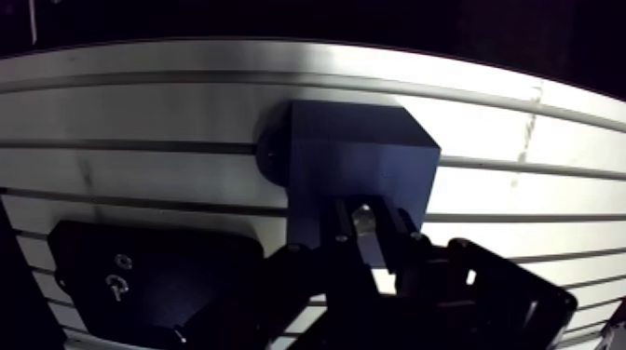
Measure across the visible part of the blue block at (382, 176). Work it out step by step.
True span ≈ 7.3 cm
Edge pixels: (289, 173), (434, 178)
Span in the image = sqrt((434 - 289)^2 + (178 - 173)^2) = 145 px
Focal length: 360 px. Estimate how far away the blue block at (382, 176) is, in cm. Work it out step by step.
Depth = focal length * true span / span in the image = 360 * 7.3 / 145 = 18.1 cm
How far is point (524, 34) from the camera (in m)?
0.205
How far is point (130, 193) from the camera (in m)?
0.258
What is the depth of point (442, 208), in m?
0.266
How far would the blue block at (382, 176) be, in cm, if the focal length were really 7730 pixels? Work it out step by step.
Depth = focal length * true span / span in the image = 7730 * 7.3 / 145 = 389.2 cm
